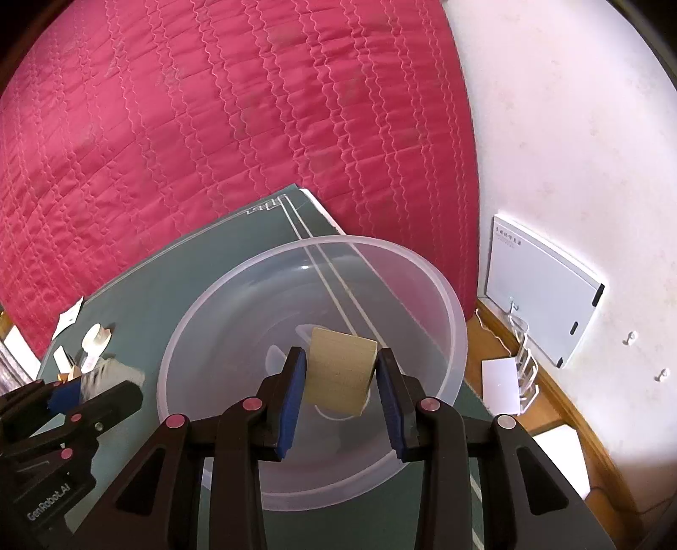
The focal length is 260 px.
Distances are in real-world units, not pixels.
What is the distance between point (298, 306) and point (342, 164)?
41.2 cm

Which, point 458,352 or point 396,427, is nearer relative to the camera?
point 396,427

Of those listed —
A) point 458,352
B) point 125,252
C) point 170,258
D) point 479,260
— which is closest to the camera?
point 458,352

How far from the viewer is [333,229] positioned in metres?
0.334

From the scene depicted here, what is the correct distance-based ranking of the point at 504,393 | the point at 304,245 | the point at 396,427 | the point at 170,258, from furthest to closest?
the point at 504,393 > the point at 170,258 > the point at 304,245 > the point at 396,427

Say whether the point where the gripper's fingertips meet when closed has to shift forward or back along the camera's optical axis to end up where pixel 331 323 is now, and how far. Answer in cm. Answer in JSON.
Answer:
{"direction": "forward", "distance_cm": 8.2}

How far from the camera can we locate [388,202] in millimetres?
601

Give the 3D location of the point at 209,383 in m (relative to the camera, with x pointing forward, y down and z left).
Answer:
(0.189, 0.082, 0.109)

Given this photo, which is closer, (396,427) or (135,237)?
(396,427)

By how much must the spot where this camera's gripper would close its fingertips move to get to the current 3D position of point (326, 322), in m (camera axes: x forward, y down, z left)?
(0.084, -0.007, 0.012)

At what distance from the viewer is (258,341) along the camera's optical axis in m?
0.213

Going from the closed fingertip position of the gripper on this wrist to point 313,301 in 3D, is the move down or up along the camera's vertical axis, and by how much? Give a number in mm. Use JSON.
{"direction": "up", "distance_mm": 23}

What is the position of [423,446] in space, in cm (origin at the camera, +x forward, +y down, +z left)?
(6.3, 4.7, -2.5)

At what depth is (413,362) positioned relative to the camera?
0.163 m

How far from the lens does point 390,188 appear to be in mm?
584

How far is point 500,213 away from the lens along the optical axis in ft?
2.134

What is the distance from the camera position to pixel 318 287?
0.248 m

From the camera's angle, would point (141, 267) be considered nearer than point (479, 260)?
Yes

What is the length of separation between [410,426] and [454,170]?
707 millimetres

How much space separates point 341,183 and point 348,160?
0.056m

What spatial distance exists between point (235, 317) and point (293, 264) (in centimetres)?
7.8

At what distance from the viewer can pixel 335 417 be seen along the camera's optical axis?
0.149 meters

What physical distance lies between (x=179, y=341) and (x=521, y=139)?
0.762 metres

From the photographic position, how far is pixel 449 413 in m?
0.070

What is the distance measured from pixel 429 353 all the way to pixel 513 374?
83.3 centimetres

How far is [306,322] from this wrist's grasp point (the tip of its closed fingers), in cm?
9.3

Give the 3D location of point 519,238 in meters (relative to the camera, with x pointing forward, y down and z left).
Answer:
(0.596, -0.133, -0.508)
